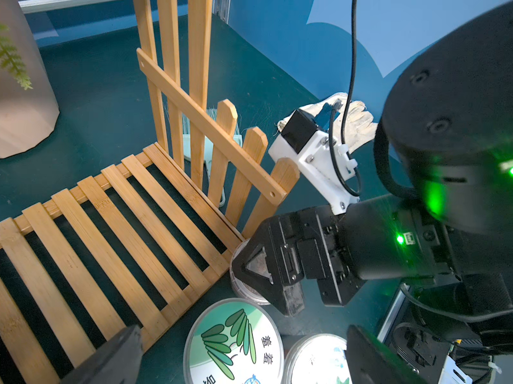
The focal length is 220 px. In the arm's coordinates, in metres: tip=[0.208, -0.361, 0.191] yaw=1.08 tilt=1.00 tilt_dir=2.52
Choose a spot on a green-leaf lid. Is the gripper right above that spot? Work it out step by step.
Green-leaf lid: pixel (231, 343)
Where the gripper would land: (218, 334)
Offset right in the image ≈ 0.011 m
Offset up in the image ≈ -0.006 m
Image right, in the arm's axes = (cos(yaw), sin(yaw)) = (cos(1.08), sin(1.08)) = (0.471, 0.882)
Image up, in the arm's axes = (-sin(yaw), cos(yaw)) = (-0.882, 0.471)
Move = offset right × image right + offset up × image up = 0.011 × (0.471, 0.882) + (-0.006) × (-0.882, 0.471) = (0.010, 0.007) m
Target = tip + move = (0.208, -0.361) + (0.010, 0.007) = (0.218, -0.354) m
Length of the move = √(0.010² + 0.007²) = 0.012 m
Lined up (within 0.02 m)? 0.012 < 0.02, so yes
